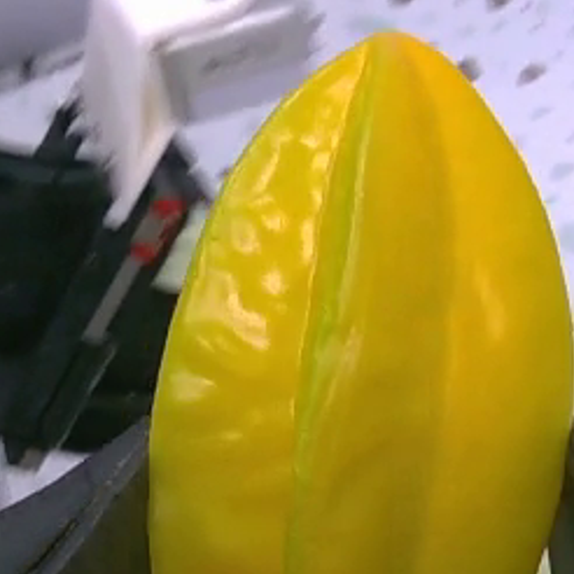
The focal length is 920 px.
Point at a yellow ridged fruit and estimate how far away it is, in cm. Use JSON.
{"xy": [362, 411], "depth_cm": 10.7}
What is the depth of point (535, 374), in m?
0.119
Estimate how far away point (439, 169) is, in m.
0.116
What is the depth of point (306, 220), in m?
0.113
